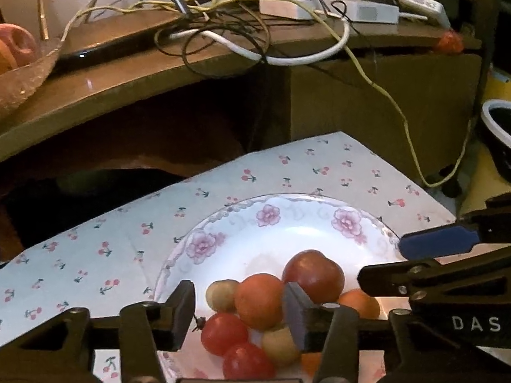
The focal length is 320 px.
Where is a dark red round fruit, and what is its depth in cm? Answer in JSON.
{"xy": [225, 330], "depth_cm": 18.2}
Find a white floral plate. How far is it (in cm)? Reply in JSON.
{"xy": [253, 236], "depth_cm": 25.5}
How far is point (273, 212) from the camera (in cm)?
25.8
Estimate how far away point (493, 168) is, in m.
0.44
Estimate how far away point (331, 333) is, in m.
0.08
